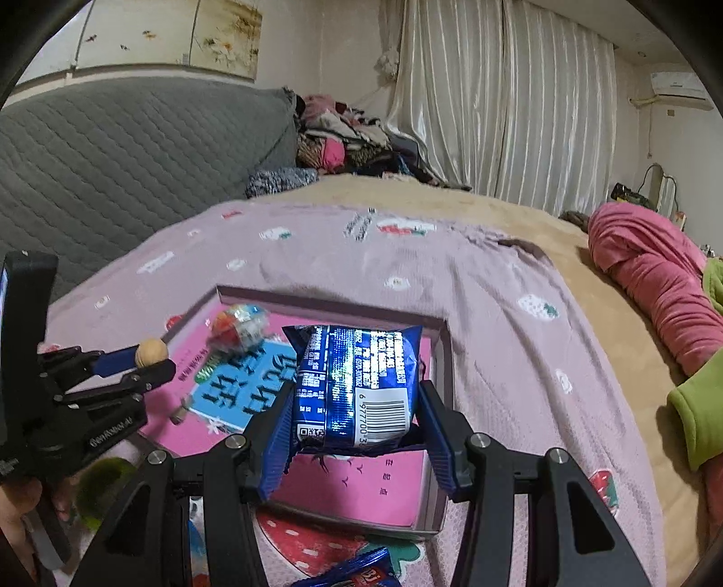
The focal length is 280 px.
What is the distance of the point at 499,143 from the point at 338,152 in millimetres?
1491

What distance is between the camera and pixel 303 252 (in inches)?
19.11

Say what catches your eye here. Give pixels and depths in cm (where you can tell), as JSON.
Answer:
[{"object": "blue snack packet", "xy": [355, 389], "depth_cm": 10.9}, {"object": "pink blanket", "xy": [655, 262]}]

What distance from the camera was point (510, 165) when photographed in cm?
193.8

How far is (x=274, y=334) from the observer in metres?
0.317

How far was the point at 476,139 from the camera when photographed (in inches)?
74.52

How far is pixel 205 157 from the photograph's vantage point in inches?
31.17

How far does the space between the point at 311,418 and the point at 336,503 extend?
12.0cm

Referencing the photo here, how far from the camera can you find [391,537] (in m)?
0.147

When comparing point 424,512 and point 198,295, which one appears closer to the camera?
point 424,512

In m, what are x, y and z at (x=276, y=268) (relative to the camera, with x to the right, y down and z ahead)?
(-0.133, -0.076, 0.430)

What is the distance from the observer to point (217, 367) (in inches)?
10.65

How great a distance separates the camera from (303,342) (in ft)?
0.410

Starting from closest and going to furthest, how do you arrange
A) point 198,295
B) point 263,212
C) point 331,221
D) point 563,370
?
point 563,370 → point 198,295 → point 331,221 → point 263,212

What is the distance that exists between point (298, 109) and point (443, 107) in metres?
1.253

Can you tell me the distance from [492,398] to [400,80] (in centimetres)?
259.9

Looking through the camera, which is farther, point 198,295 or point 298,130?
point 298,130

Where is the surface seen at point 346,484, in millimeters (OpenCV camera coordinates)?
(-9, 128, 182)
